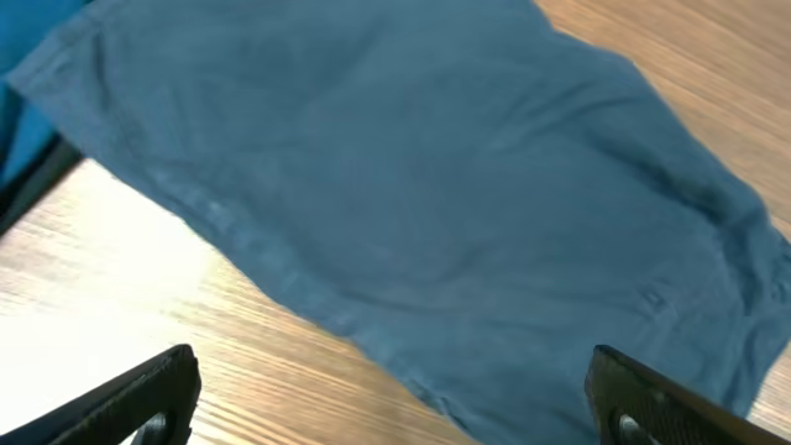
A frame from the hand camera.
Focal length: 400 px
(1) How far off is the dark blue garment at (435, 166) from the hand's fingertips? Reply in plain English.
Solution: The separation between the fingertips and the dark blue garment at (435, 166) measures 18.5 cm.
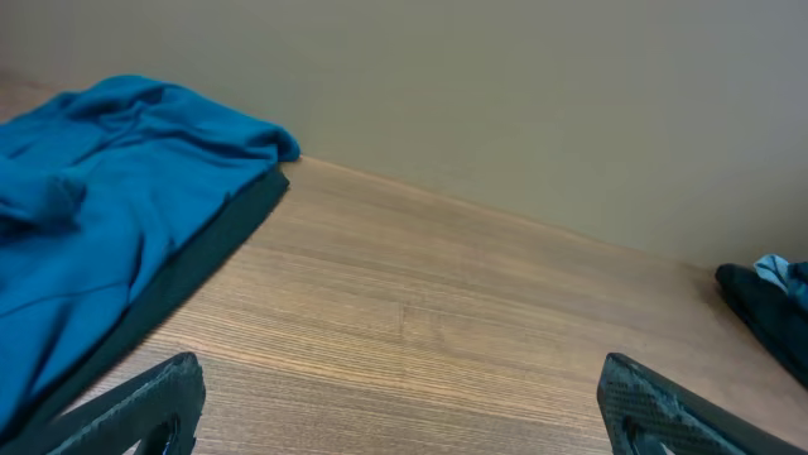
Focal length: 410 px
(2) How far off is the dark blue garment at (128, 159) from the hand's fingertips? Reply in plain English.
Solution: The separation between the fingertips and the dark blue garment at (128, 159) measures 43.0 cm.
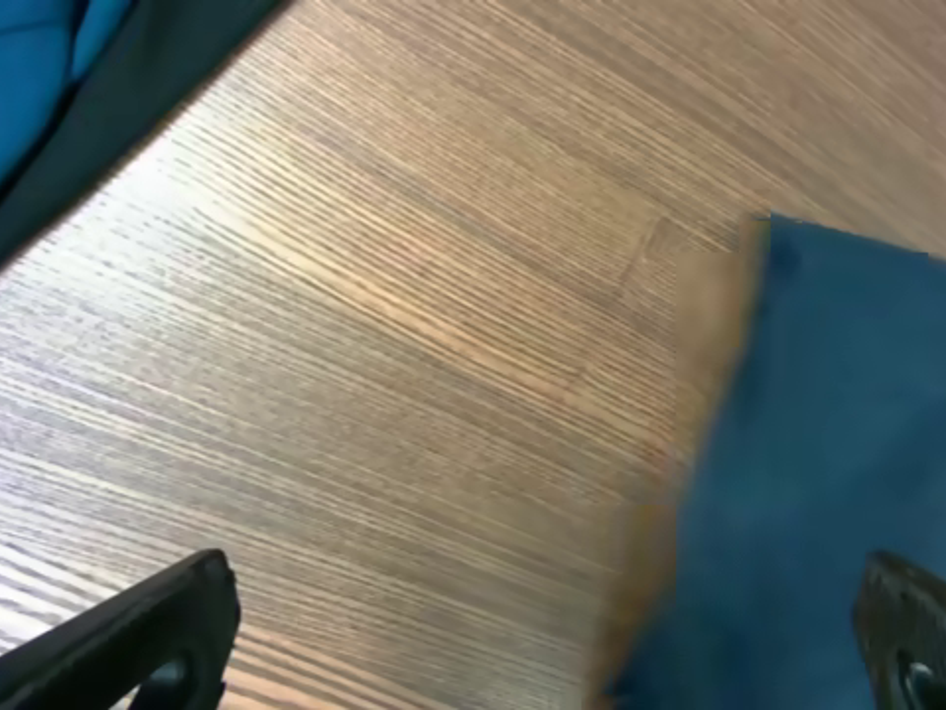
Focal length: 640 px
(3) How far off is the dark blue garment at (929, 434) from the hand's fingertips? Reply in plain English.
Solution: The separation between the fingertips and the dark blue garment at (929, 434) measures 30.9 cm.
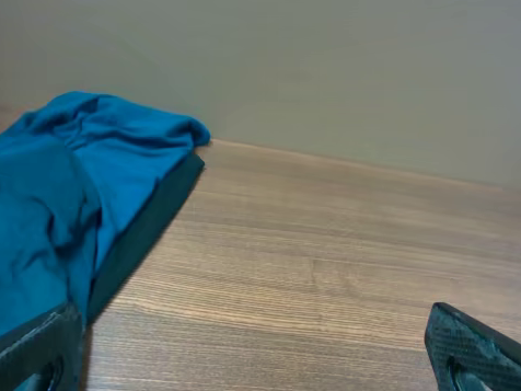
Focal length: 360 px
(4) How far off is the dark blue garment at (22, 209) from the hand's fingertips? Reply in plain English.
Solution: The separation between the fingertips and the dark blue garment at (22, 209) measures 29.2 cm.
